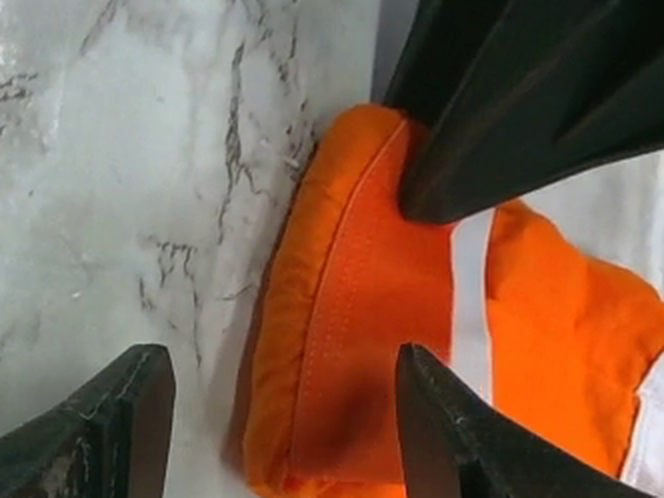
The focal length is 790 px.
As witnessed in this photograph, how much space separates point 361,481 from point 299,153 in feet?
0.262

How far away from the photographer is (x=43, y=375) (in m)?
0.152

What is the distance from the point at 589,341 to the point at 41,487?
181mm

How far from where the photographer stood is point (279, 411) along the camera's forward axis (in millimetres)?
161

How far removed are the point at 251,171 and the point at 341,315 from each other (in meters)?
0.042

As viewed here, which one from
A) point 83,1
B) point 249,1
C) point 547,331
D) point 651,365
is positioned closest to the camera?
point 83,1

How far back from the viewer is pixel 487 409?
106 mm

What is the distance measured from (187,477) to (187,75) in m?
0.089

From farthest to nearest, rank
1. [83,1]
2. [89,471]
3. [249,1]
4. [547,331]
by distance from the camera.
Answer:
[547,331]
[249,1]
[83,1]
[89,471]

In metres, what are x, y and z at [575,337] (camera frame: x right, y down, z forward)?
(0.069, 0.025, 0.224)

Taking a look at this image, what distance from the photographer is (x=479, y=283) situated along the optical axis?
0.644 feet

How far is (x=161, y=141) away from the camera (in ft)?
0.563

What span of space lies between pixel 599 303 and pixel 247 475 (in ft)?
0.396

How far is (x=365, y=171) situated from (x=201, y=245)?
0.134ft

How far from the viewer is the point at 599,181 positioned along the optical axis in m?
0.276

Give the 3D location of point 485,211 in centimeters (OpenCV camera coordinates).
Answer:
(3.9, -1.0, 20.4)

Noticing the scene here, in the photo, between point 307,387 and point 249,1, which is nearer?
point 307,387

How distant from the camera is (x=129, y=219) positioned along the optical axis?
166 mm

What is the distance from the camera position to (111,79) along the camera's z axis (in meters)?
0.165

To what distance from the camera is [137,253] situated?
0.546 feet

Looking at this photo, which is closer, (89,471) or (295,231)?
(89,471)

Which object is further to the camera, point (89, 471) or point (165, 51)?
point (165, 51)

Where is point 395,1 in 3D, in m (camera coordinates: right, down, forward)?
(0.017, -0.069, 0.219)
